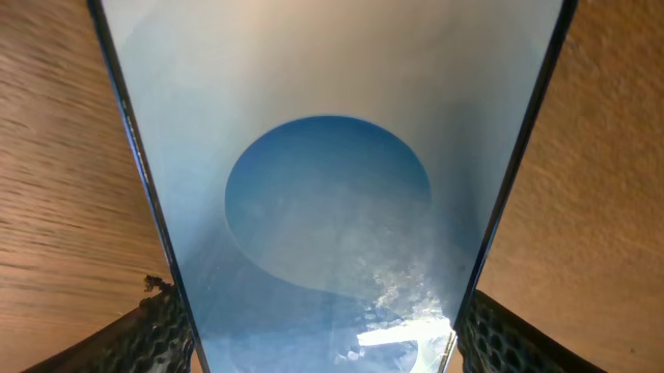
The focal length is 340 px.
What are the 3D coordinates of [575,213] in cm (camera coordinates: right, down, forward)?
(8.5, 0.9, 11.7)

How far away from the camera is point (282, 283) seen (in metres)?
0.086

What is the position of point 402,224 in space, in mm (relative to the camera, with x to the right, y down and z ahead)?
(17, 9, 80)

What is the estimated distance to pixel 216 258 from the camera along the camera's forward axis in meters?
0.082

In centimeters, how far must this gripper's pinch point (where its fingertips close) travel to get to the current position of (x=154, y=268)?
6.1

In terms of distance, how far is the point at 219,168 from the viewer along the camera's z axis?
7.3 centimetres

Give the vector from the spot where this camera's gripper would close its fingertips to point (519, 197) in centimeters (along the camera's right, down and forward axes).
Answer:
(6.1, -3.0, 1.3)

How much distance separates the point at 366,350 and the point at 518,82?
0.079 meters

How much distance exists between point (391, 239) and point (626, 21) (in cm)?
7.2

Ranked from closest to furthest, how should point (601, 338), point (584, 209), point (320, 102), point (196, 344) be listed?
point (320, 102), point (196, 344), point (584, 209), point (601, 338)

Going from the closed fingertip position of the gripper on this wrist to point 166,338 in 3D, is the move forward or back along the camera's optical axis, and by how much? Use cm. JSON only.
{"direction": "back", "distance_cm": 2.0}

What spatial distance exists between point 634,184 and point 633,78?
1.76 inches

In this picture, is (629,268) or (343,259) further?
(629,268)

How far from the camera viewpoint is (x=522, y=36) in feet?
0.210

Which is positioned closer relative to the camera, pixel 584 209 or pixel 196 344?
pixel 196 344

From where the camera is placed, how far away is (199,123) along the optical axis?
0.069 m

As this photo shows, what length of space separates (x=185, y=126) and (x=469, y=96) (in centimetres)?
5.9

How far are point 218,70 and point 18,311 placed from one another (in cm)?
12.2

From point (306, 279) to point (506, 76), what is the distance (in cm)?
6.5

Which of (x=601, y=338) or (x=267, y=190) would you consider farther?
(x=601, y=338)

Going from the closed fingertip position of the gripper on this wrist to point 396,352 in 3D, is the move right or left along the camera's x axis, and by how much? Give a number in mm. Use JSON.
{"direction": "right", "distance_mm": 19}

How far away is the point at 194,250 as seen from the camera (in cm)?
8.1

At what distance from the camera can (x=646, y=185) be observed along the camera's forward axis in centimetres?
11.2

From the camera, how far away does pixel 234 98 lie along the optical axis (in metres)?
0.068

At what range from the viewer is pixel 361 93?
0.069m

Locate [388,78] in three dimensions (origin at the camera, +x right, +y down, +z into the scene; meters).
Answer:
(0.011, -0.022, 0.068)

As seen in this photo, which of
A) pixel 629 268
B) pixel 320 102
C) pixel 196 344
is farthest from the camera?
pixel 629 268
